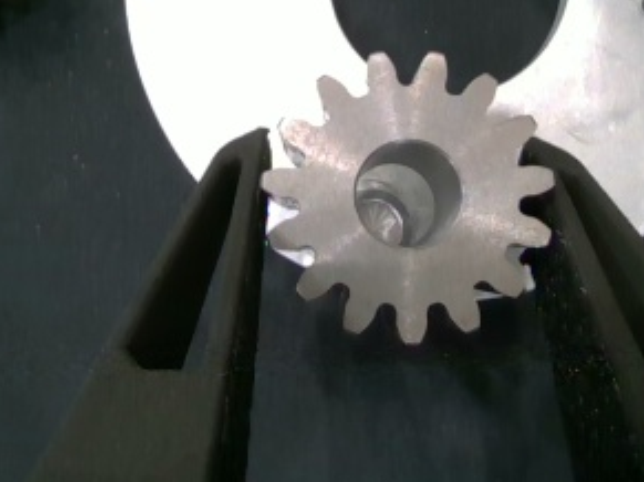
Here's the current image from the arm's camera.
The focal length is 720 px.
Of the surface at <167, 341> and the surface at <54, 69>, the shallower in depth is the surface at <167, 341>.
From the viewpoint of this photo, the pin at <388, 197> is 4.4 inches away.
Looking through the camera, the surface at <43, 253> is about 6.4 inches away.
